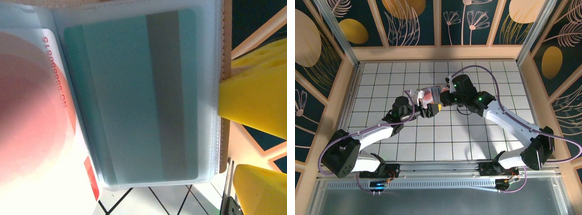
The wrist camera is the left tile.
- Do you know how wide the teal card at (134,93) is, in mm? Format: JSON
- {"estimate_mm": 57}
